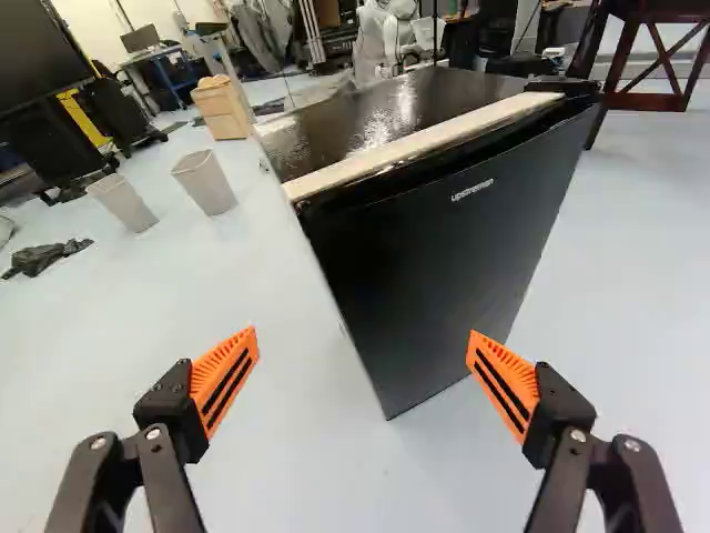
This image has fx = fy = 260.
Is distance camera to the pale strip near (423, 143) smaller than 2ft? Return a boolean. True
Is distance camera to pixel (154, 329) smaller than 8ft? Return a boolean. True
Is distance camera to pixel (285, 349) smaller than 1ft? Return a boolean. False
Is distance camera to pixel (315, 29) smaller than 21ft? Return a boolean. True
